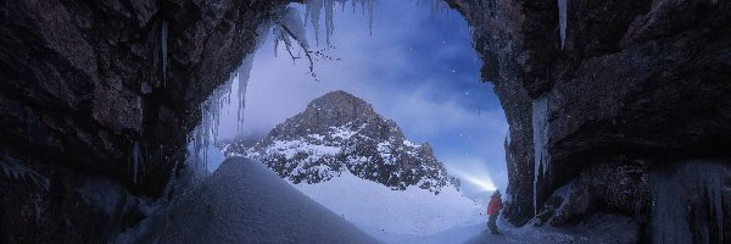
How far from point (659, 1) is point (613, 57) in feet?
3.61

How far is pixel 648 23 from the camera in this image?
22.2 feet

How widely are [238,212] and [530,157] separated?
8.52 m

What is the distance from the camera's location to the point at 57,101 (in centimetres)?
591

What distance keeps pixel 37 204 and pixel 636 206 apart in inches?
372

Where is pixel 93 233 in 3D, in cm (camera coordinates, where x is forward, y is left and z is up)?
(706, 457, -187)

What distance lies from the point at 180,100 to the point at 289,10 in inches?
166

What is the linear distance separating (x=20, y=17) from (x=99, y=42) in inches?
49.5

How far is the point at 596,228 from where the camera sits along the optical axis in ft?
25.3

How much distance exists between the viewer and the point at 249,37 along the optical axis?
10078 millimetres

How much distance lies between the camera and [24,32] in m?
5.17

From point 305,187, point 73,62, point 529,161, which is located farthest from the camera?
point 305,187

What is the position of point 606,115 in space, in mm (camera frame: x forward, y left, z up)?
(7387, -4223, 118)

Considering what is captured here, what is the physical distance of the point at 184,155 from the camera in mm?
10289

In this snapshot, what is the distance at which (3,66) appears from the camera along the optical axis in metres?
5.20

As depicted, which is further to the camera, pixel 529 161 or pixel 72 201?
pixel 529 161

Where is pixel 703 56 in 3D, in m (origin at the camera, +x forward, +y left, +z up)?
(6.02, -4.84, 0.93)

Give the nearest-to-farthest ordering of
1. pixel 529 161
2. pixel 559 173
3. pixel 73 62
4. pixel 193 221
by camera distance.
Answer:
pixel 73 62, pixel 193 221, pixel 559 173, pixel 529 161

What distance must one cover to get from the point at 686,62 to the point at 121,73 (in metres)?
8.71

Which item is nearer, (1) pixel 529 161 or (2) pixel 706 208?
(2) pixel 706 208

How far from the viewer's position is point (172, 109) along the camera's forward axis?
8.37m

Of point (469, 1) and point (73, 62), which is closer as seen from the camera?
point (73, 62)

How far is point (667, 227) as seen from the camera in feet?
21.7
